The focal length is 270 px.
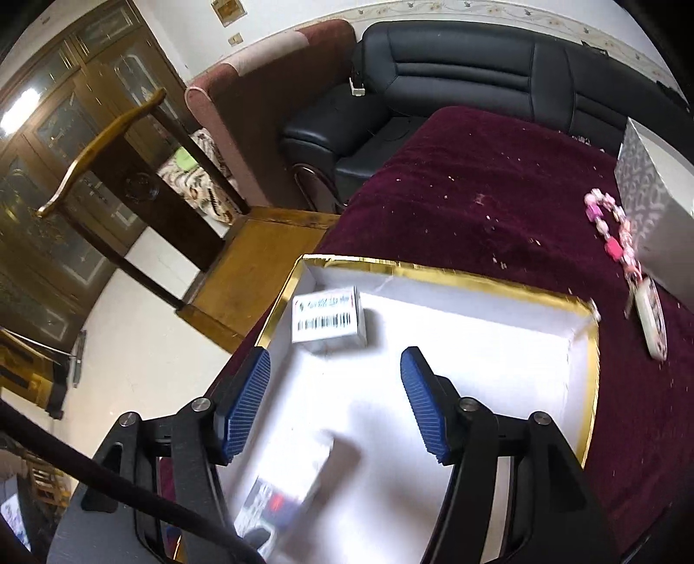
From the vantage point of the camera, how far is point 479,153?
26.5 cm

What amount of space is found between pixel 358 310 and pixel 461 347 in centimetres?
7.9

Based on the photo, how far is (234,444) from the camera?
6.9 cm

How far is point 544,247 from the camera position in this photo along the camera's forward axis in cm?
18.4

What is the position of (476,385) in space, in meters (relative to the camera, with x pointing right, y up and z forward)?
(0.097, -0.068, 0.153)

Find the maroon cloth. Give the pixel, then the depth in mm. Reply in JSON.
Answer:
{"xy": [477, 182], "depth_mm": 243}

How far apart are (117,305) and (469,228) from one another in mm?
2483

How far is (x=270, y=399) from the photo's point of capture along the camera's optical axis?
187mm

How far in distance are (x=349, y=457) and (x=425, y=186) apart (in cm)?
26.0

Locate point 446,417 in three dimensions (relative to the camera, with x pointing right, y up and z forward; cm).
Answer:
(3.5, -4.1, 7.1)

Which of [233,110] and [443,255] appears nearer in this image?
[443,255]

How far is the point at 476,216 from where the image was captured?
0.22m

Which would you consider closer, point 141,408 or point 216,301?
point 216,301

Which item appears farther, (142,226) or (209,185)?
(142,226)

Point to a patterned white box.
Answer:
(651, 204)

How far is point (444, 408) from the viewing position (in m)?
0.07

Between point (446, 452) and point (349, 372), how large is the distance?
0.13 m

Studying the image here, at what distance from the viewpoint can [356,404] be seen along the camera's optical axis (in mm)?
173

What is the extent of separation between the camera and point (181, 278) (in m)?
1.55
